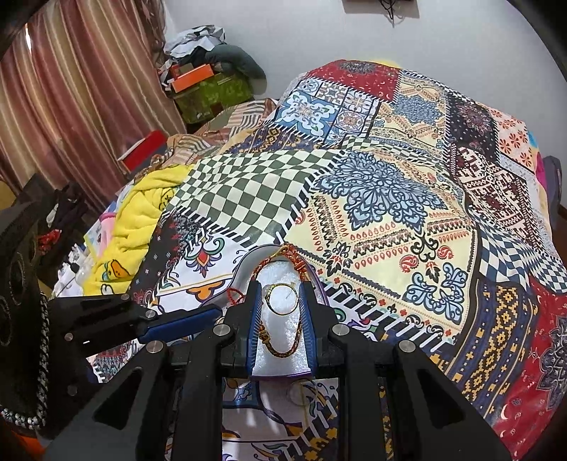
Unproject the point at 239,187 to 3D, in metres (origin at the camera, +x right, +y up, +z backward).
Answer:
(-0.041, 0.050, -0.230)

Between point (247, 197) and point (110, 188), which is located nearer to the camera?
point (247, 197)

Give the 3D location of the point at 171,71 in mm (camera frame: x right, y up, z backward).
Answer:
(-771, 1193, -1137)

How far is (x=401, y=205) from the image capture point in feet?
0.56

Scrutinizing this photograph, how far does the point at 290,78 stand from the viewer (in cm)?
125.0

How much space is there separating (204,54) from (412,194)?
1.55 m

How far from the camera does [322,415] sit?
0.11m

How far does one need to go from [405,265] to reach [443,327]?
57mm

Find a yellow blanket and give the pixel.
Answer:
(141, 212)

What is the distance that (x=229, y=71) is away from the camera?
1.19 meters

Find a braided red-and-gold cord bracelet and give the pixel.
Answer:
(283,351)

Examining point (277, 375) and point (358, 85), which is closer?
point (277, 375)

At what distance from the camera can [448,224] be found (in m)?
0.15

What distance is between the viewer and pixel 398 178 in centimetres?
20.5

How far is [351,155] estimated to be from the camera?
0.753ft

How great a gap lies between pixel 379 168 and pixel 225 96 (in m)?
1.47

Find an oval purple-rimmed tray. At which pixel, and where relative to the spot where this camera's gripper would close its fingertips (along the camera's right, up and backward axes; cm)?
(244, 266), offset (-2.5, 1.2, -3.3)

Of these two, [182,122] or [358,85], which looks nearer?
[358,85]

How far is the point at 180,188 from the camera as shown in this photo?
33.8 cm

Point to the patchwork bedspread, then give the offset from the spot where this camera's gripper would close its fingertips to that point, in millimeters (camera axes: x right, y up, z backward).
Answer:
[390,194], offset (101, 72, -47)

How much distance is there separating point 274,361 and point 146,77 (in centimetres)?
195.8

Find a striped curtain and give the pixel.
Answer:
(71, 89)
